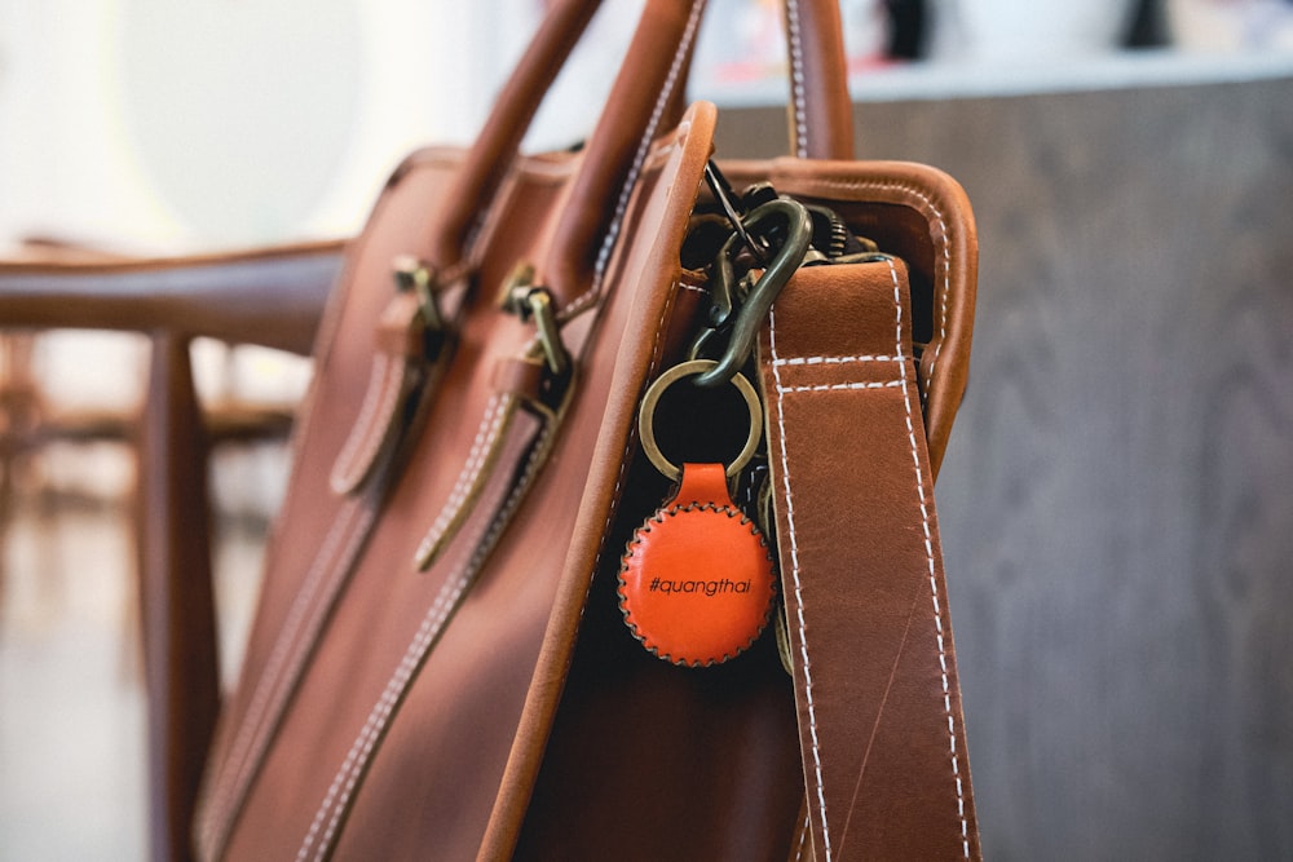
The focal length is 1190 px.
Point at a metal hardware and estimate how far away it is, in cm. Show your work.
Position in the image: (755, 291)
Endpoints: (705, 385), (793, 200)
Apparent span = √((793 − 705)² + (385 − 200)²) = 205 px
Actual span ≈ 5.3 cm
Distance from the camera = focal length × actual span ÷ apparent span = 1190 × 5.3 ÷ 205 = 30.8 cm
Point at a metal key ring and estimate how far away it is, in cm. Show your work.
Position in the image: (660, 392)
Endpoints: (638, 418), (762, 414)
Apparent span = √((762 − 638)² + (418 − 414)²) = 124 px
Actual span ≈ 3.2 cm
Distance from the camera = focal length × actual span ÷ apparent span = 1190 × 3.2 ÷ 124 = 30.7 cm
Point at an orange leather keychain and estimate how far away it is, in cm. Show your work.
Position in the image: (697, 553)
Endpoints: (697, 664), (700, 359)
Apparent span = √((700 − 697)² + (664 − 359)²) = 305 px
Actual span ≈ 7.9 cm
Distance from the camera = focal length × actual span ÷ apparent span = 1190 × 7.9 ÷ 305 = 30.8 cm
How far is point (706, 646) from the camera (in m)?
0.308
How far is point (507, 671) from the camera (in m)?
0.343
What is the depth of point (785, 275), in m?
0.303
